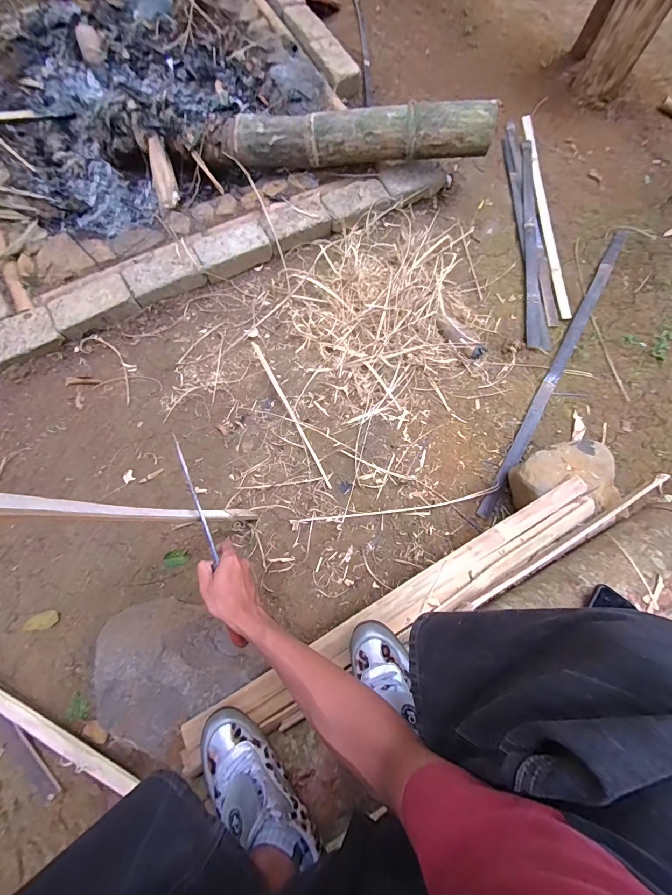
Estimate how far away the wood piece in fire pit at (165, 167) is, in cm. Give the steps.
Opposite edges: (152, 134), (172, 209)
Real span ~ 24.0 cm
Apparent span = sqrt((172 - 152)**2 + (209 - 134)**2) = 78 px
Focal length ~ 360 px
Distance from the camera = focal length * real span / apparent span = 360 * 24.0 / 78 = 110.8 cm
